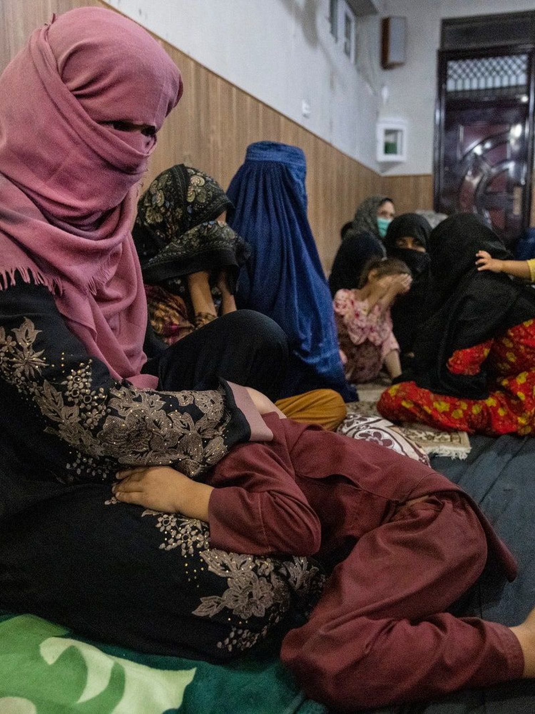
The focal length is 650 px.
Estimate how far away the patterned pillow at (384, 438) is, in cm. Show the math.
Edges: (337, 428), (429, 460)
Real span ≈ 23.1 cm
Span in the image = √((429 − 337)² + (460 − 428)²) = 97 px
Distance = focal length × real span ÷ span in the image = 650 × 23.1 ÷ 97 = 154.8 cm
